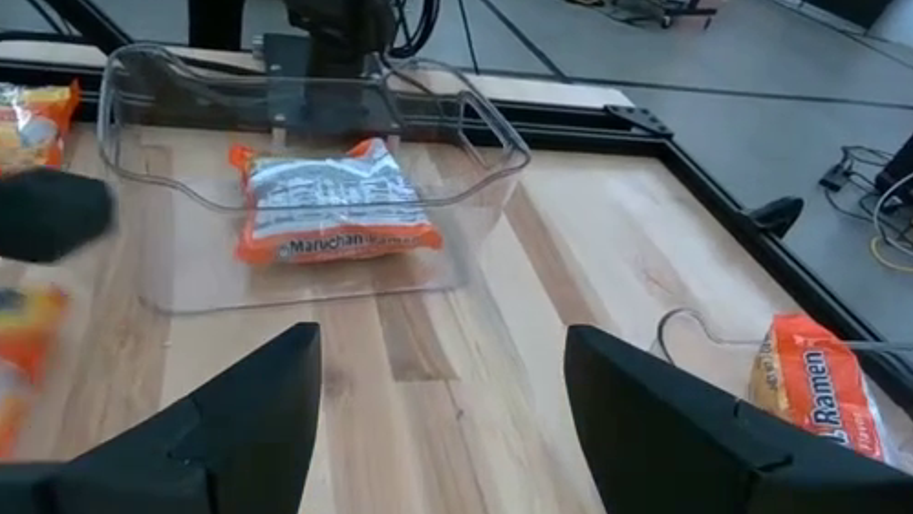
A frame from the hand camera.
the orange packet located at (x=807, y=383) side relative to gripper (left/right): Right.
forward distance from the fingertips along the approach axis to the orange packet located at (x=807, y=383): 0.10 m.
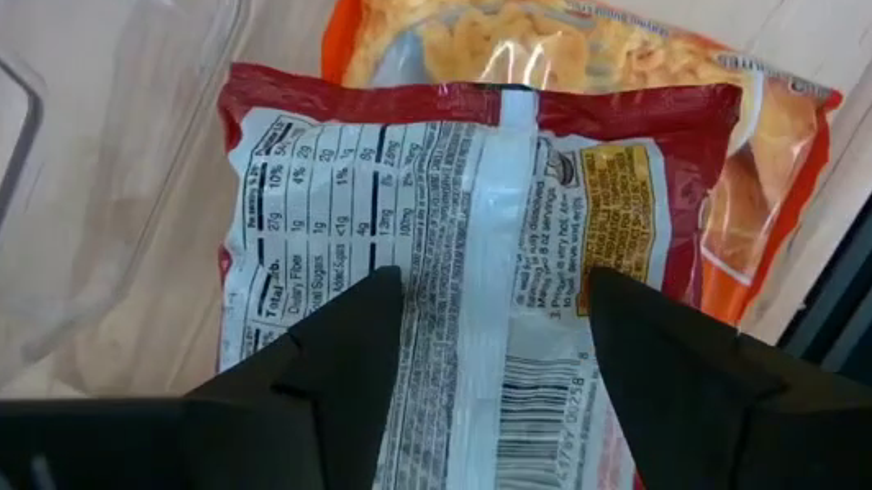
the packet located at (x=441, y=20) side relative to gripper (left/right): Left.
forward distance from the fingertips along the approach axis to the packet located at (x=441, y=20): 0.05 m.
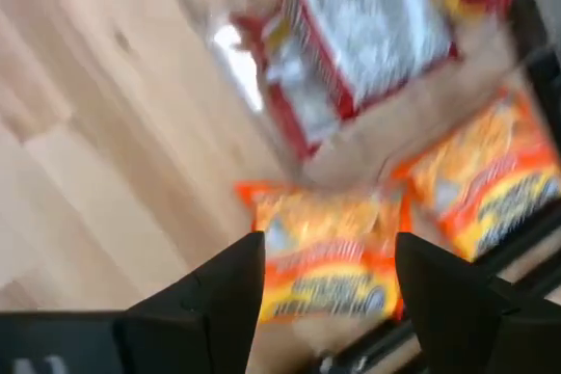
forward distance from the fingertips along the approach axis to the packet located at (x=330, y=230): 0.11 m.
